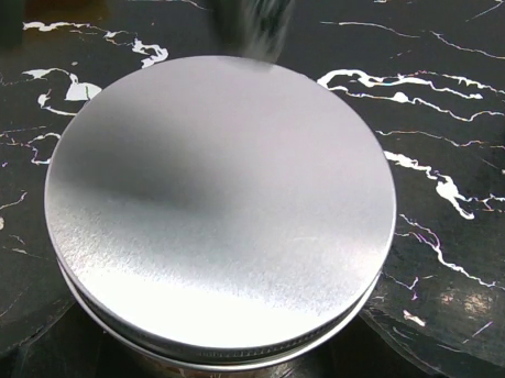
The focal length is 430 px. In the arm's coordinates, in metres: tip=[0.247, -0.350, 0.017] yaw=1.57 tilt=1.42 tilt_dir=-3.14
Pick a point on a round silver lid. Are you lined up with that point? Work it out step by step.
Round silver lid: pixel (220, 196)
Going straight down, the gripper lands at: (220, 296)
Error right in the image ≈ 0.001 m
Error up in the image ≈ -0.002 m
Image right, in the arm's axes = (cos(yaw), sin(yaw)) = (cos(1.57), sin(1.57)) = (0.001, 1.000)
Image up, in the arm's axes = (-sin(yaw), cos(yaw)) = (-1.000, 0.001)
Move = error right × image right + error up × image up = 0.001 × (0.001, 1.000) + (-0.002) × (-1.000, 0.001) = (0.002, 0.001) m
Goal = tip + move = (0.247, -0.350) + (0.002, 0.001) = (0.249, -0.349) m
Length of the move = √(0.002² + 0.001²) = 0.002 m
Lined up (within 0.02 m)? 0.002 < 0.02, so yes
